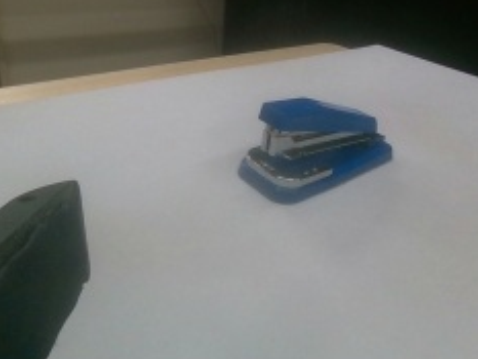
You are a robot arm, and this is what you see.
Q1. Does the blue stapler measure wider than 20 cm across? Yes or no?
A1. no

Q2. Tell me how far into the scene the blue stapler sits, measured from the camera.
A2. 33.4 cm

